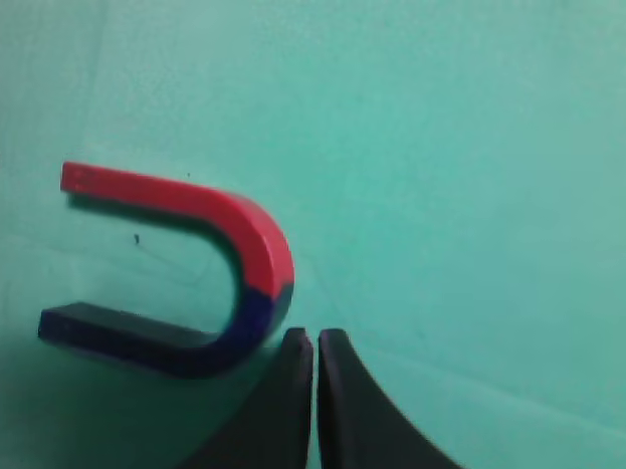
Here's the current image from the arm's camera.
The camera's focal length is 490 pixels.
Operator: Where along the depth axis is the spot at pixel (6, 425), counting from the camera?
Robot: 212 mm.
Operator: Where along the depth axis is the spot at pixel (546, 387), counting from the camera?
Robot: 164 mm.
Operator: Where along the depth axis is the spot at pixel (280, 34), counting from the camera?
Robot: 181 mm.
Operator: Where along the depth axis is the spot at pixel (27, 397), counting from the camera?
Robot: 209 mm.
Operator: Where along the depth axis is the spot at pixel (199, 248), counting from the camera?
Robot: 187 mm.
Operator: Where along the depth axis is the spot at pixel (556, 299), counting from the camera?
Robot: 162 mm.
